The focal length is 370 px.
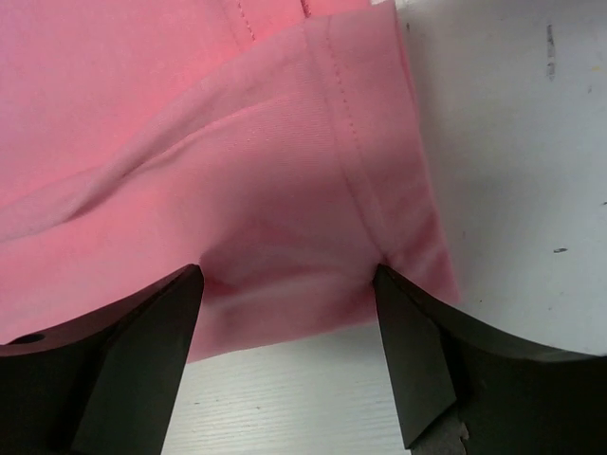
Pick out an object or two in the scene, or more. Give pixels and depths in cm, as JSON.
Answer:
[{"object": "hem", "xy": [368, 171], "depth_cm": 12.9}]

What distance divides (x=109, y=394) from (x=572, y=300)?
160 millimetres

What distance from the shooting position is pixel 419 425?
0.311 feet

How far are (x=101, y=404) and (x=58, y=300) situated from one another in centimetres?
12.7

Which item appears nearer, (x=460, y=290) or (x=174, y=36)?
(x=174, y=36)

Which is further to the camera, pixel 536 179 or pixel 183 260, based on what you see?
pixel 183 260

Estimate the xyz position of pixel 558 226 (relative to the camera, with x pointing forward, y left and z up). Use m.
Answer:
(0.130, -0.090, 0.003)

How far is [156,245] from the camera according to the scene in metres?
0.156

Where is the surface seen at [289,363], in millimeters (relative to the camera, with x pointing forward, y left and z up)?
(182, 7, -64)

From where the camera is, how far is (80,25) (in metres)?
0.123

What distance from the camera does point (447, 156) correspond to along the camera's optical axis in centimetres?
12.5

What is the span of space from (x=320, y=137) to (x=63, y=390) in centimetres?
9.9

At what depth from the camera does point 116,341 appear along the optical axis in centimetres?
8.1

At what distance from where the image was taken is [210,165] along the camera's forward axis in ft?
0.448

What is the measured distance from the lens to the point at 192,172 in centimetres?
13.9

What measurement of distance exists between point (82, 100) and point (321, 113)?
88 millimetres

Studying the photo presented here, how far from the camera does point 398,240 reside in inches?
5.47

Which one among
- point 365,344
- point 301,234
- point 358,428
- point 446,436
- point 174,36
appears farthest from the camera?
point 358,428
